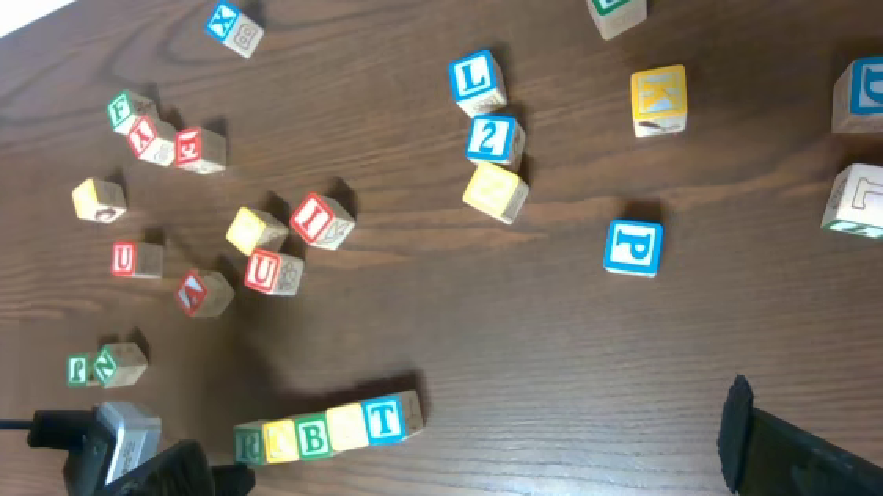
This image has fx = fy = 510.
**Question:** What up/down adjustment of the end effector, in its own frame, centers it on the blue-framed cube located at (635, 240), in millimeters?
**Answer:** 32 down

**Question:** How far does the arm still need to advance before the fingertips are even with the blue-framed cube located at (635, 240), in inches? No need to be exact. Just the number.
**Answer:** 8

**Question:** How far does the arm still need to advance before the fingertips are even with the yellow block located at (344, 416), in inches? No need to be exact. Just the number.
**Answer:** 9

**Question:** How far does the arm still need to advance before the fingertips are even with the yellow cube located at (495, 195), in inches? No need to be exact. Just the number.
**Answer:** 10

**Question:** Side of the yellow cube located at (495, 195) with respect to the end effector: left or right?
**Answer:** right

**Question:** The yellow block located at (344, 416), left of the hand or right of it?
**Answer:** left

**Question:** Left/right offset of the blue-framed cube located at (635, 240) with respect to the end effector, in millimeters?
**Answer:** 105 to the right

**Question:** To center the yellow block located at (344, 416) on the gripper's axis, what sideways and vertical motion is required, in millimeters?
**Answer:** 79 to the left, 167 down

